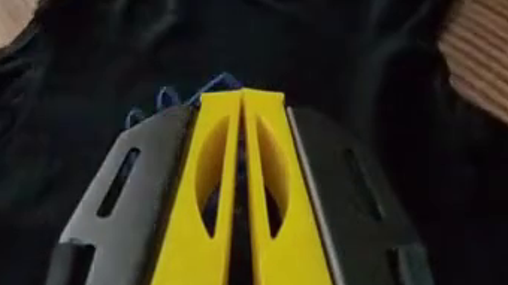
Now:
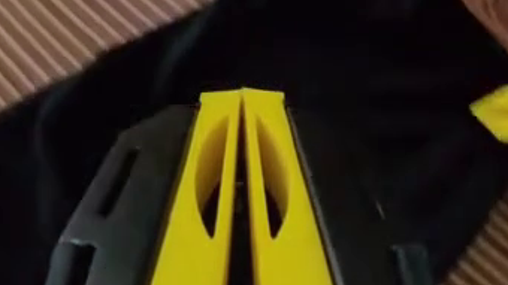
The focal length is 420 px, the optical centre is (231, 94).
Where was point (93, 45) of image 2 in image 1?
out of view
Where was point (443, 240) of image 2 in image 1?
out of view
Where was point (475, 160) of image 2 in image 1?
out of view
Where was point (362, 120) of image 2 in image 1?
out of view
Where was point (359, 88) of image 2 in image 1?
out of view
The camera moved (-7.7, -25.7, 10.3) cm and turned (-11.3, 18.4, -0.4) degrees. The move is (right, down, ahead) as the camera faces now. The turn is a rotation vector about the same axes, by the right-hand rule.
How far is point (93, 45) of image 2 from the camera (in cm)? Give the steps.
In image 1: out of view, so can't triangulate
Depth ≈ 28.1 cm
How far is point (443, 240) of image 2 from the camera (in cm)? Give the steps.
In image 1: out of view, so can't triangulate
Depth ≈ 24.4 cm
